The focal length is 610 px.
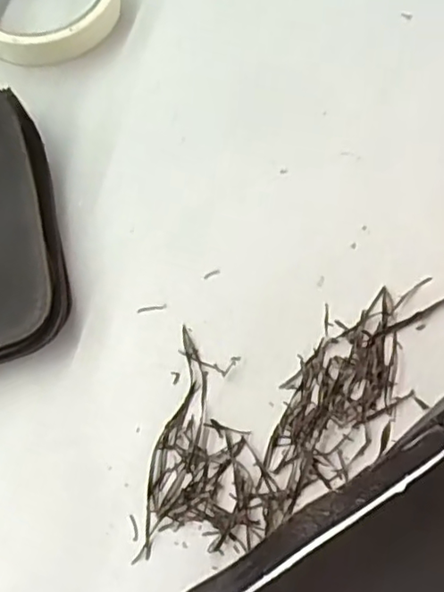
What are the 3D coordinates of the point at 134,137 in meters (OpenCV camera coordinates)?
(-0.049, -0.088, 0.334)

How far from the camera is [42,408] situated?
277 mm

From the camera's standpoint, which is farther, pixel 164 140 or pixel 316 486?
pixel 164 140

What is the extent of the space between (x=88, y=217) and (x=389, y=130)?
0.17 metres

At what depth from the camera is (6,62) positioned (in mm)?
356

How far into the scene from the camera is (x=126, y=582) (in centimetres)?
25.1

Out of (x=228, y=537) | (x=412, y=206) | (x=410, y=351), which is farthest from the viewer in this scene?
(x=412, y=206)

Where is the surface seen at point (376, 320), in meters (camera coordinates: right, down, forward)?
(0.072, 0.011, 0.286)

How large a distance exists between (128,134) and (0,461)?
0.18m

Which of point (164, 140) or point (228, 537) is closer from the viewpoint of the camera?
point (228, 537)

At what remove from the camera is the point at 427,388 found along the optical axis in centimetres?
27.4

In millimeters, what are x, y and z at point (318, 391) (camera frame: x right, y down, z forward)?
(43, 43, 275)

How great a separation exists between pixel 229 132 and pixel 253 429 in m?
0.16

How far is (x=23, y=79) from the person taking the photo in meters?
0.35

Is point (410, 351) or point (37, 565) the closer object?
point (37, 565)

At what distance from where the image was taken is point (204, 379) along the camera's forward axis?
0.28m

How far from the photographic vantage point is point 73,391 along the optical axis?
0.920ft

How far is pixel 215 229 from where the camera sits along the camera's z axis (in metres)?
0.31

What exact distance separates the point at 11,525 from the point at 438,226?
0.803 feet

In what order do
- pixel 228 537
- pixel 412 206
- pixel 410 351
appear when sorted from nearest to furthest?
1. pixel 228 537
2. pixel 410 351
3. pixel 412 206

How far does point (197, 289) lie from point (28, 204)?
95 mm

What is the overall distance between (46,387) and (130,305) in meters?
0.06

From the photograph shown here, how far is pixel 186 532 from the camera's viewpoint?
10.10 inches
